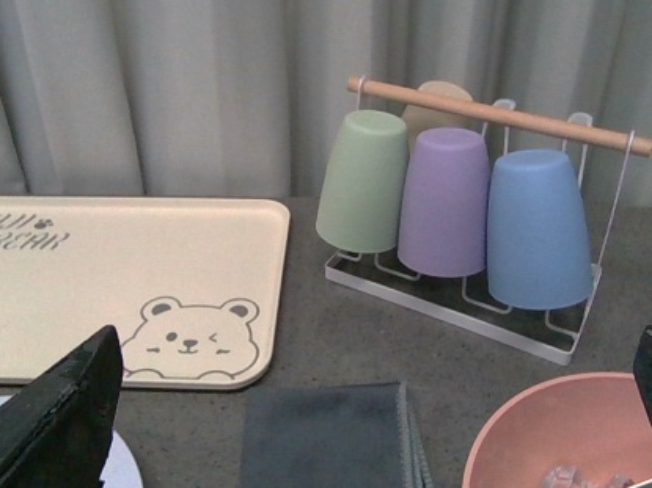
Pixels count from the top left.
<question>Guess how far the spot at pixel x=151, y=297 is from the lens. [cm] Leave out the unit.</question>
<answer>58.6</answer>
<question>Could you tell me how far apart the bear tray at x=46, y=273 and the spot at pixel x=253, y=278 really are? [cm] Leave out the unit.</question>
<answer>20.8</answer>
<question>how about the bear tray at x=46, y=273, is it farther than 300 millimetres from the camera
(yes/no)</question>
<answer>yes</answer>
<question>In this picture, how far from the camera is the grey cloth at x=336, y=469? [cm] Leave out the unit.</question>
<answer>42.6</answer>
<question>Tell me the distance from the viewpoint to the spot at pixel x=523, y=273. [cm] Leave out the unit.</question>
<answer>47.4</answer>
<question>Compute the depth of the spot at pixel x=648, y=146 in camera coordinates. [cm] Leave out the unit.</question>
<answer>45.2</answer>
